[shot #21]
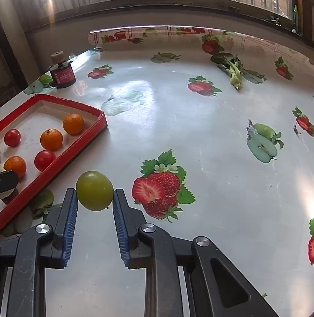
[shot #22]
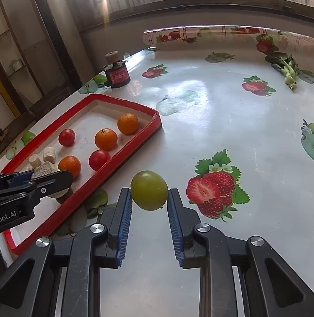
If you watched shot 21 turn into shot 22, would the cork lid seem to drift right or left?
Right
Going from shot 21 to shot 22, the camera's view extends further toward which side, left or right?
Left
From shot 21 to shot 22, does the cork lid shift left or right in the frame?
Right
